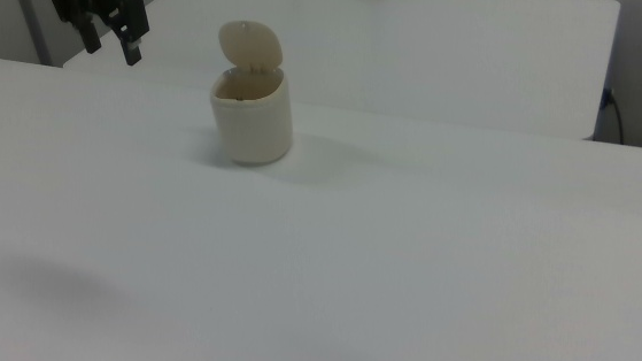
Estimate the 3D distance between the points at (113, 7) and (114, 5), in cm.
0.3
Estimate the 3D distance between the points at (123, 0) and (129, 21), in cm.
2.8
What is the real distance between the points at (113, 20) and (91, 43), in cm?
8.9
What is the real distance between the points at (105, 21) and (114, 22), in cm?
1.1
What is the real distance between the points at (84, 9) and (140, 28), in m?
0.080
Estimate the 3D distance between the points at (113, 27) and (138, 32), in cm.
3.4
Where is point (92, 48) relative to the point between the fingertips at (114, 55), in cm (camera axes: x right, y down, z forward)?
-3.2, -1.1, 1.2
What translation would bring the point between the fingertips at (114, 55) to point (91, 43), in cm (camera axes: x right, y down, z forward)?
-3.2, -1.8, 0.7
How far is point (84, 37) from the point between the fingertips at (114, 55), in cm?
4.5
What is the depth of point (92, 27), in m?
0.918
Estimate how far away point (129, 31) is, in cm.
84.4
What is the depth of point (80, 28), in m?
0.907
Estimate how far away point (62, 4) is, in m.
0.892
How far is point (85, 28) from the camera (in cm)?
90.9
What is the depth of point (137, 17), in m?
0.837
